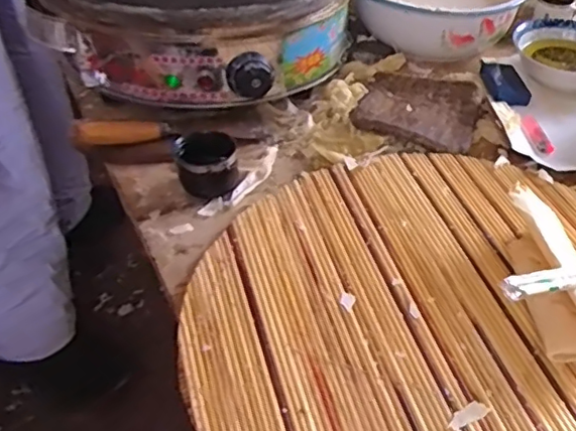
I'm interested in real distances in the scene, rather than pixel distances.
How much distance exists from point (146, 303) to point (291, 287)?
0.74 meters

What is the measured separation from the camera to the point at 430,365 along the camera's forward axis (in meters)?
0.46

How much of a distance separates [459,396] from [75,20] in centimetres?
59.2

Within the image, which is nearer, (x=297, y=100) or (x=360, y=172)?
(x=360, y=172)

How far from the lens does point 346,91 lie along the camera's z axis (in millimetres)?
761

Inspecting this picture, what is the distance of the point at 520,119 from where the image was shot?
2.385 ft

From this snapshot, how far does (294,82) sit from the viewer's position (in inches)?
30.44

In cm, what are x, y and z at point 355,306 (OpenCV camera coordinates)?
(6.3, 8.2, 52.0)

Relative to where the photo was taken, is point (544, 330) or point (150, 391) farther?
point (150, 391)

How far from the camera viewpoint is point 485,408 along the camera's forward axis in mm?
426

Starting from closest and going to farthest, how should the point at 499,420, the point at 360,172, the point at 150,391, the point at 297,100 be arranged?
1. the point at 499,420
2. the point at 360,172
3. the point at 297,100
4. the point at 150,391

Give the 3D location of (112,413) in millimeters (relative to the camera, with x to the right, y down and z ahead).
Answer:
(-267, 321, 1037)

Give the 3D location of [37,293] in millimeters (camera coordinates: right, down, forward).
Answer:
(-364, 121, 1015)

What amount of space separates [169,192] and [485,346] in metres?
0.39

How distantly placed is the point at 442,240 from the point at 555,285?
161mm

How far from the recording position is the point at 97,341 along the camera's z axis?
118.6 centimetres

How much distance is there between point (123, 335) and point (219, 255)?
0.66 metres

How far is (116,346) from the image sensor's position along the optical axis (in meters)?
1.16

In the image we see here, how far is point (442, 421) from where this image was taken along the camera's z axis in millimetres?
424

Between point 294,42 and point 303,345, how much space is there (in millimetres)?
407

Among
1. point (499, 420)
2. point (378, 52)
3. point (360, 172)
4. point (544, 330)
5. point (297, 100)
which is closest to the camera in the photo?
point (499, 420)

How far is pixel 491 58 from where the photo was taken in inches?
34.36

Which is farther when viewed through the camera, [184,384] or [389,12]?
[389,12]
